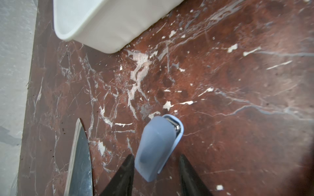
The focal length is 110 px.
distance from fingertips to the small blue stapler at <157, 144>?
roughly 0.6 in
